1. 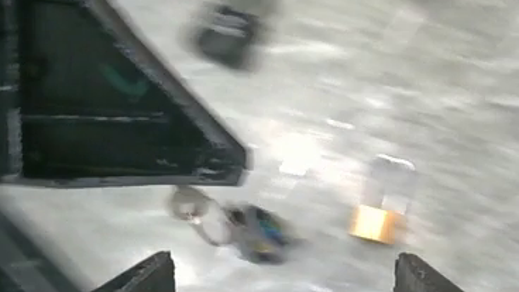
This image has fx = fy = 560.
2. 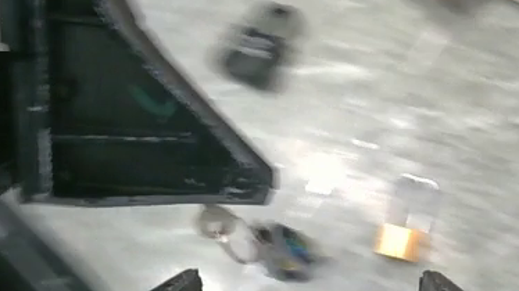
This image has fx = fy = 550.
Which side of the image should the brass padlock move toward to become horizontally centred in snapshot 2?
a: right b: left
b

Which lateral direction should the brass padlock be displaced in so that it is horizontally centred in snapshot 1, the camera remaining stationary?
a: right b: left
b

